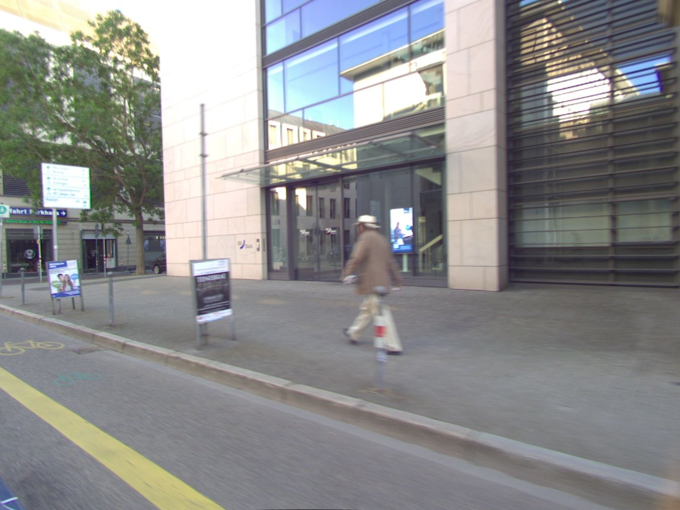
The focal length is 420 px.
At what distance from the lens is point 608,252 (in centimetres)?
988

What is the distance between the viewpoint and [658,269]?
30.6 feet

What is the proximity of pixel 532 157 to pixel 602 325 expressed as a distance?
533 centimetres

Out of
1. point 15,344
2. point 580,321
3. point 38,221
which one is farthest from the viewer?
point 38,221

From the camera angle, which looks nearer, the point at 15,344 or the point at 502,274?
the point at 15,344

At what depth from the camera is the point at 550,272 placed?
10.6m

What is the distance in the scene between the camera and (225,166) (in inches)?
649

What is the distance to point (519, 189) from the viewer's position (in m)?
10.9

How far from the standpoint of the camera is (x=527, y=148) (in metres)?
10.7

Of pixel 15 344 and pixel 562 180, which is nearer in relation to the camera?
pixel 15 344

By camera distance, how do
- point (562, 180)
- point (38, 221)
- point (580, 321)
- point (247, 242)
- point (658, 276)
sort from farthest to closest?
point (38, 221) > point (247, 242) > point (562, 180) > point (658, 276) > point (580, 321)

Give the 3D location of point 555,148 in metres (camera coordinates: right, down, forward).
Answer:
(5.08, -2.47, 10.44)

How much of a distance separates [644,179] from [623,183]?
36 centimetres

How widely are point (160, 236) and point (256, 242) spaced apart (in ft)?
87.0

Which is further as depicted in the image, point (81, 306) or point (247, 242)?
point (247, 242)

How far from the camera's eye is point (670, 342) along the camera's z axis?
5462 millimetres

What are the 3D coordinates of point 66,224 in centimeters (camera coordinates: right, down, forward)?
(-2098, -230, 3114)

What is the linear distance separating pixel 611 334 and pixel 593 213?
5.05 m

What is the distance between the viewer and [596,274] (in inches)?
393

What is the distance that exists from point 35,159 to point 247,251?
48.0ft

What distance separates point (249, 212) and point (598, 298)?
11.2 metres

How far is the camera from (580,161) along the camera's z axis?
1011cm

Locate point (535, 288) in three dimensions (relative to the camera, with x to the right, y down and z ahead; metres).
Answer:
(4.69, 0.78, 10.60)
